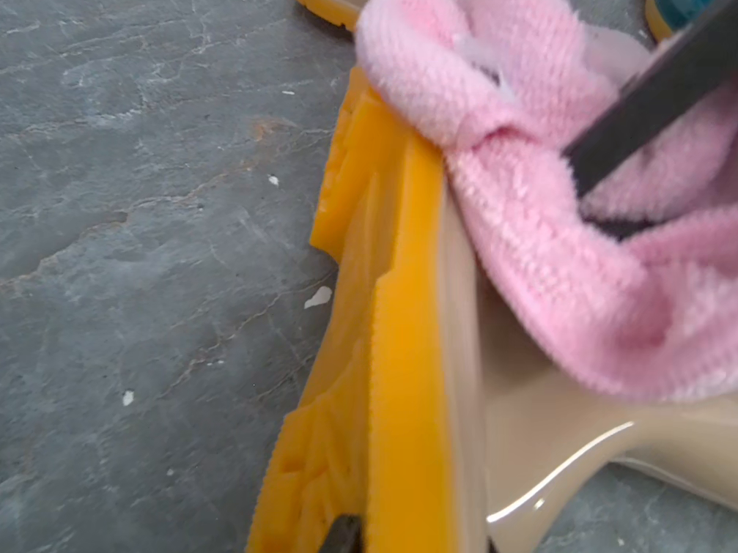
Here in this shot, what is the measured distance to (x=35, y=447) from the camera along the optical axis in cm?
14.1

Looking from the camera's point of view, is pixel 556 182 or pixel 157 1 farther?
pixel 157 1

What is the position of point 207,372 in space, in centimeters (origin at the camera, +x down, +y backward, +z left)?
(2.8, -15.9, 4.9)

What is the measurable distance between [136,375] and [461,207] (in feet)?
0.360

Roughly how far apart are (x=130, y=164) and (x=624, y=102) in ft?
0.568

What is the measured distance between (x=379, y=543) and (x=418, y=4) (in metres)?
0.111

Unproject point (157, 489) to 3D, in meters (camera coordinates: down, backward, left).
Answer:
(0.054, -0.141, 0.056)

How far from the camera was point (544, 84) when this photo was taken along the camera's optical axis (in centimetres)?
11.2

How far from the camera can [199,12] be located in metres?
0.250

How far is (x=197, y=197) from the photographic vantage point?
0.630 ft

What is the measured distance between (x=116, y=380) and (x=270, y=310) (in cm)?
4.9

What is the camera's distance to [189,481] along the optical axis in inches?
5.64

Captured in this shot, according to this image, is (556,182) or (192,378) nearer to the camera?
(556,182)

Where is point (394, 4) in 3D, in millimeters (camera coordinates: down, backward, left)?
(-62, -118, -7)

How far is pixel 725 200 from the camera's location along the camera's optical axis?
0.324 ft

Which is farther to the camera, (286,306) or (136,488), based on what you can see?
(286,306)

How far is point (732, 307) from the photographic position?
86 mm

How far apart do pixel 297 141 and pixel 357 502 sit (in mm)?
161

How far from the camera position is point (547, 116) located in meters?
0.112

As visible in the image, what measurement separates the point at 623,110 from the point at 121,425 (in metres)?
0.151

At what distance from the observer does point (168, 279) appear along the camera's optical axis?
0.173 m

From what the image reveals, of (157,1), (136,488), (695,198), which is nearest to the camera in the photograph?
(695,198)

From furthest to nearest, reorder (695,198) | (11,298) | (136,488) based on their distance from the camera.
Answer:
1. (11,298)
2. (136,488)
3. (695,198)
